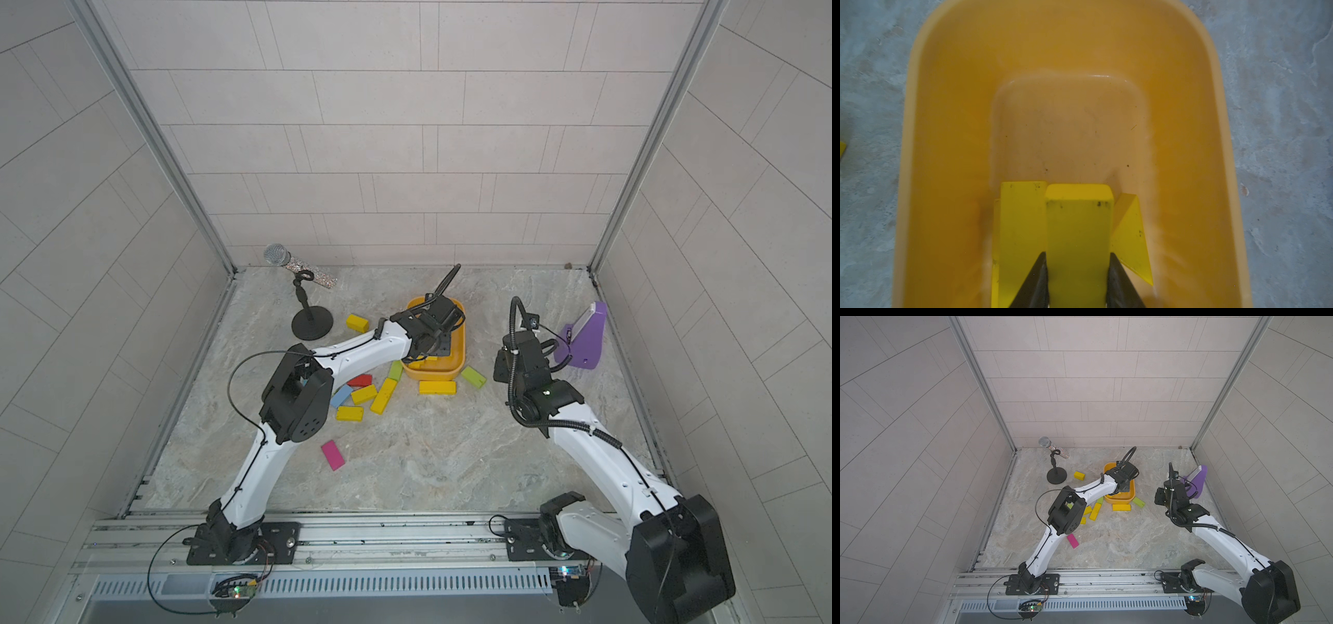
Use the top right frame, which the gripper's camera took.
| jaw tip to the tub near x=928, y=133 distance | 10.0 cm |
